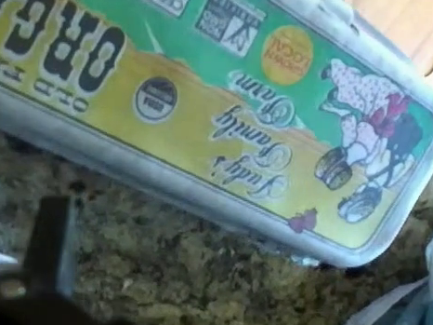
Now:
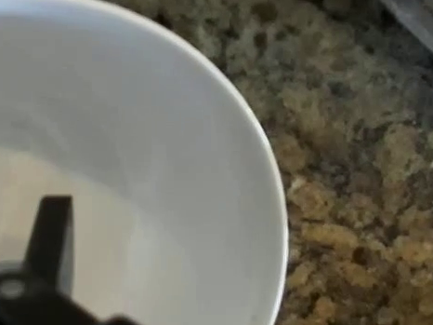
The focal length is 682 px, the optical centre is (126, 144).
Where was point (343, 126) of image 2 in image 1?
[149, 241]
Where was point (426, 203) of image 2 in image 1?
[223, 277]
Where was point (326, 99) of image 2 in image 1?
[133, 228]
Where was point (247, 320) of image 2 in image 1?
out of view
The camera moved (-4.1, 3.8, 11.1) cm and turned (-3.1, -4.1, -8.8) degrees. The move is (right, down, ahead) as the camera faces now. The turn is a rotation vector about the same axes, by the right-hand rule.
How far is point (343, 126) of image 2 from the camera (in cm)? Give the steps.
In image 1: (149, 241)
Lens distortion: small
Corrected for the turn = (149, 241) rotated by (3.1, 4.1, 8.8) degrees = (185, 210)
Shift in x = 185 - 343 = -158 px
Pixels from centre = 185 - 126 = 59 px
Depth = (focal length * move right - pixels from centre * move ahead) / shift = (682 * (-4.1) - 59 * 11.1) / (-158) = (-2796.2 - 654.9) / (-158) = -3451.1 / (-158) = 21.8 cm
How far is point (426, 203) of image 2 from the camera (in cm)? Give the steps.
In image 1: (223, 277)
Lens distortion: small
Corrected for the turn = (223, 277) rotated by (3.1, 4.1, 8.8) degrees = (253, 258)
Shift in x = 253 - 426 = -173 px
Pixels from centre = 253 - 126 = 127 px
Depth = (focal length * move right - pixels from centre * move ahead) / shift = (682 * (-4.1) - 127 * 11.1) / (-173) = (-2796.2 - 1409.7) / (-173) = -4205.9 / (-173) = 24.3 cm
